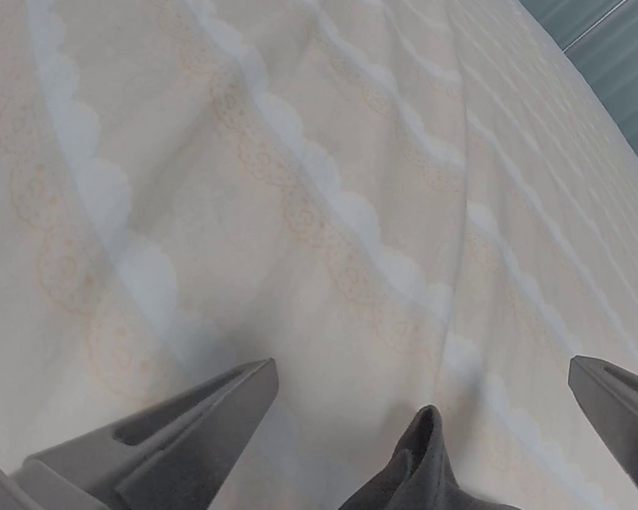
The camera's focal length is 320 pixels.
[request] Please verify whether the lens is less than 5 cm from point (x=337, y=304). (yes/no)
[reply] No.
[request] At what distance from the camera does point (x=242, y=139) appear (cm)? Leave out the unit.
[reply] 12.5
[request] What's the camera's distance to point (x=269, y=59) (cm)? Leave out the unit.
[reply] 14.5
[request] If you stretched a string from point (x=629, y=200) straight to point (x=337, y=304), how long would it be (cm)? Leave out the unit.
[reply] 58.2
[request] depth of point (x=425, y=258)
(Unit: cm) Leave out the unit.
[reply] 13.8
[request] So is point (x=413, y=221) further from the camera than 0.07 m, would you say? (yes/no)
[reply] Yes.
